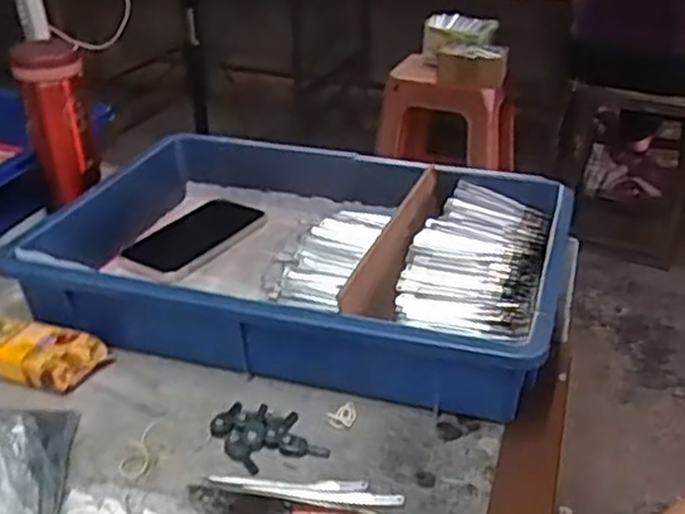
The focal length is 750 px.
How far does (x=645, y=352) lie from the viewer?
1.51 metres

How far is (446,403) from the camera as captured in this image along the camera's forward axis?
528 mm

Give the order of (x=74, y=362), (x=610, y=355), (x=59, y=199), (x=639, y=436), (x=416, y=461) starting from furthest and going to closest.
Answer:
(x=610, y=355)
(x=639, y=436)
(x=59, y=199)
(x=74, y=362)
(x=416, y=461)

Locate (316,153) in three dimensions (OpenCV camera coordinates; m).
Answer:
(-0.026, -0.105, 0.760)

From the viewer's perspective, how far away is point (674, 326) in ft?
5.20

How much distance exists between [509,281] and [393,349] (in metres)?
0.15

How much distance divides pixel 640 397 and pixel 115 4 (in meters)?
1.93

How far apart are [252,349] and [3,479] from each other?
0.20 metres

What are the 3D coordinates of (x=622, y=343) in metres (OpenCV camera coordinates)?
(0.583, 0.180, 1.534)

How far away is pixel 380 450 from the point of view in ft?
1.67

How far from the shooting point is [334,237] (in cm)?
68.3

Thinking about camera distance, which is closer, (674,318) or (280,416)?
(280,416)

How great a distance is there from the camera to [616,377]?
144.9cm

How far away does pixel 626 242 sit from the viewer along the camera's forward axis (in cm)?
181.1

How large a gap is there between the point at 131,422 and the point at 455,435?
22.9 centimetres

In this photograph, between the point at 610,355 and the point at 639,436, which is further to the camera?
the point at 610,355

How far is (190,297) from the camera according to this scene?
1.773 feet

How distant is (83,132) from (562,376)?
491mm

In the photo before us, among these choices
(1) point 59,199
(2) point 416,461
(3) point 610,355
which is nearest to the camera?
(2) point 416,461

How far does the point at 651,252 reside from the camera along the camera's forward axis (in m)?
1.79

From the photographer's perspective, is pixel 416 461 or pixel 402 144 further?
pixel 402 144

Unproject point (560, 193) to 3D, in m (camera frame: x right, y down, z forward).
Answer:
(0.201, -0.059, 0.683)

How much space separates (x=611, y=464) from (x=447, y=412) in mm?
860
